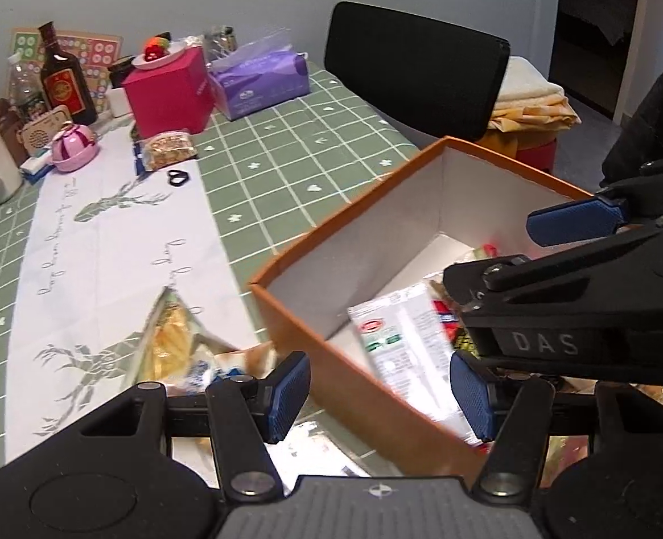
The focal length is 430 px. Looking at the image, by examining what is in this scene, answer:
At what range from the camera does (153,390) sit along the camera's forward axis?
0.094m

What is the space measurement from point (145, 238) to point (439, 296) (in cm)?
34.1

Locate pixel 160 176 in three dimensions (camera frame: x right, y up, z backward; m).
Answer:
(-0.245, 0.129, -0.560)

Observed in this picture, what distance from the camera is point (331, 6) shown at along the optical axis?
847 mm

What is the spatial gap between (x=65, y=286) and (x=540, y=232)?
0.486 metres

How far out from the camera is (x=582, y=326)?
3.01 inches

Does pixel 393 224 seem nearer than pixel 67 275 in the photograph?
Yes

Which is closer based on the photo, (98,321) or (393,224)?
(393,224)

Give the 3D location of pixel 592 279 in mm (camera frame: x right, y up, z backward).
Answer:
(59, -3, -84)

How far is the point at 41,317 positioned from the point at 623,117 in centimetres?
252.6

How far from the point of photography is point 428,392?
28.0 centimetres

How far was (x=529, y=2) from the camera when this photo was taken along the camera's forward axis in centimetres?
100.6

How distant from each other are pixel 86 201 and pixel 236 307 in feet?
1.150

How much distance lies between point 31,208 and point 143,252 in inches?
12.63

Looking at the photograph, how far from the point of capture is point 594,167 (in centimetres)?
160.0

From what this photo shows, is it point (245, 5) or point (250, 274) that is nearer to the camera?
point (250, 274)

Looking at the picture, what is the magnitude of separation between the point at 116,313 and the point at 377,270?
26.7 centimetres

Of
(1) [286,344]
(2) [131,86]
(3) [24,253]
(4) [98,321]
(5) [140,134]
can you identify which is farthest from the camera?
(5) [140,134]

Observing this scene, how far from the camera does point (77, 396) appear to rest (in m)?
0.332

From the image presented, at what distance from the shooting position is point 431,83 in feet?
1.970

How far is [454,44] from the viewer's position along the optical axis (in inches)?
21.60

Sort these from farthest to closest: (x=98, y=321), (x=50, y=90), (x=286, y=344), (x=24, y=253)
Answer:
(x=50, y=90)
(x=24, y=253)
(x=98, y=321)
(x=286, y=344)

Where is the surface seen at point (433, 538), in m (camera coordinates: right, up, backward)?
(0.013, -0.037, -0.048)
